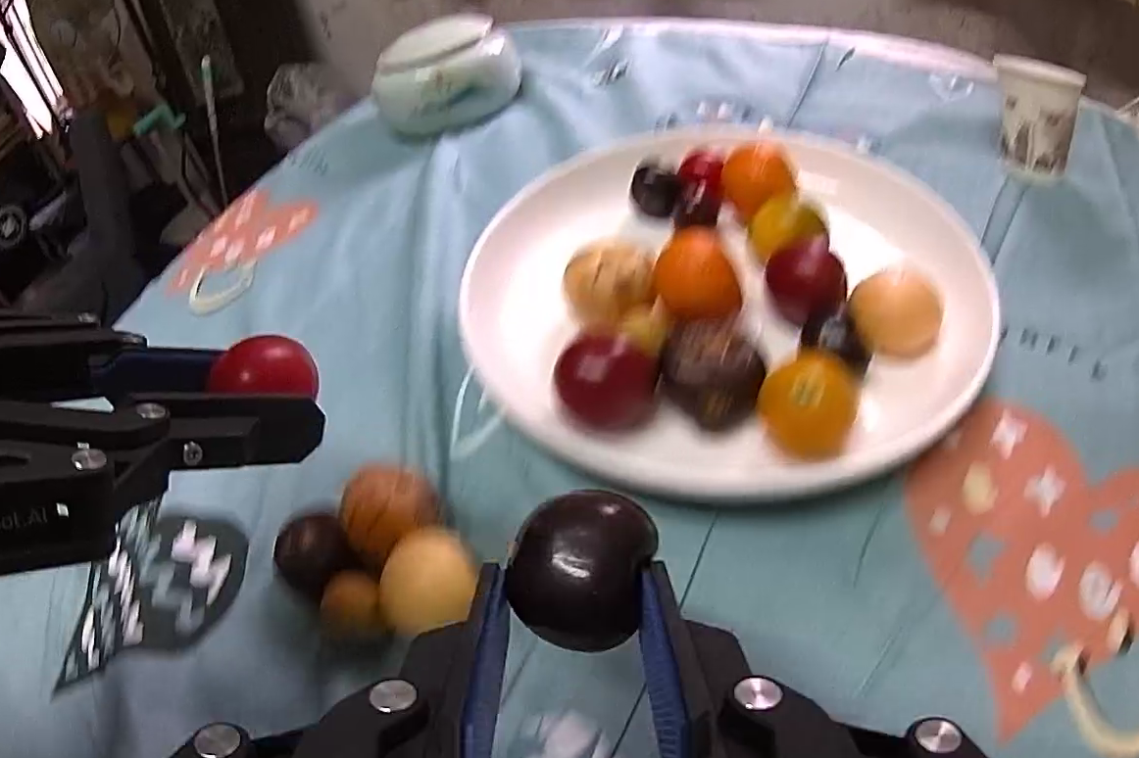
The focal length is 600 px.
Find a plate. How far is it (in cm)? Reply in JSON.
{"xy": [508, 338], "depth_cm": 27.5}
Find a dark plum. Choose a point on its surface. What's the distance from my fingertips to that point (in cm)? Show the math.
Where the fingertips would meet: at (582, 595), depth ≈ 12.9 cm
Dark plum: at (581, 586), depth ≈ 11.2 cm
Ahead = object depth − fingertip depth = 11.2 − 12.9 = -1.7 cm
Right of the fingertips ≈ 0.0 cm
Down from the fingertips ≈ -0.7 cm
Distance = √(ahead² + right² + down²) = √((-1.7)² + 0.0² + (-0.7)²) = 1.8 cm
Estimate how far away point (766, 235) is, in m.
0.268
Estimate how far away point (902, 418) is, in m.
0.215
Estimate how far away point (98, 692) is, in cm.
21.0
